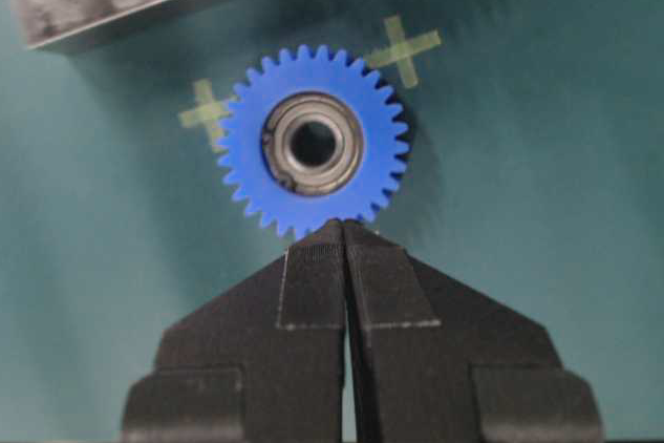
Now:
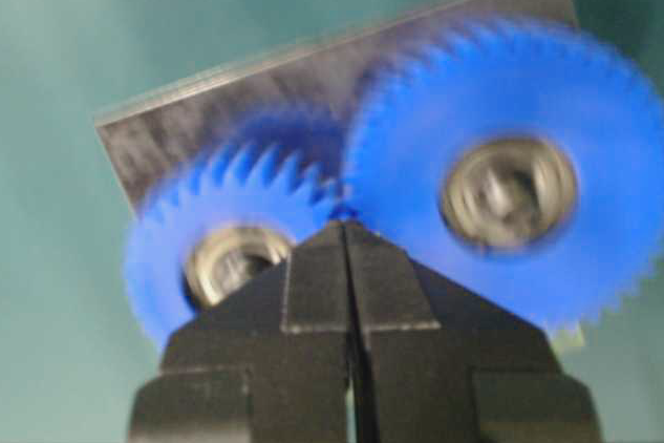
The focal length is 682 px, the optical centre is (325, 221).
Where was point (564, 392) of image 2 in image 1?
on the gripper
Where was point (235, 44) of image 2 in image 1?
out of view
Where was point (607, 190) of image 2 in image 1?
out of view
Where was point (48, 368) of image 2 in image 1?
out of view
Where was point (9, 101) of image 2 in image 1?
out of view
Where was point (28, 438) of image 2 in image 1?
out of view
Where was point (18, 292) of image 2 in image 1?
out of view
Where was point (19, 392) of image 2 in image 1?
out of view
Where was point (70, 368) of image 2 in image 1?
out of view
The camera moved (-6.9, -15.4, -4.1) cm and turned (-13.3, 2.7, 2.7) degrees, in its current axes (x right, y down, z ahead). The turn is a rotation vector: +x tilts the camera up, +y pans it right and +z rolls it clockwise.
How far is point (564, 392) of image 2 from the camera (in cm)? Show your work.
In image 1: it moves with the camera, so can't triangulate
Depth by eye ≈ 8.4 cm
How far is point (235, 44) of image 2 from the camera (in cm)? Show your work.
In image 1: out of view, so can't triangulate
Depth by eye ≈ 21.4 cm
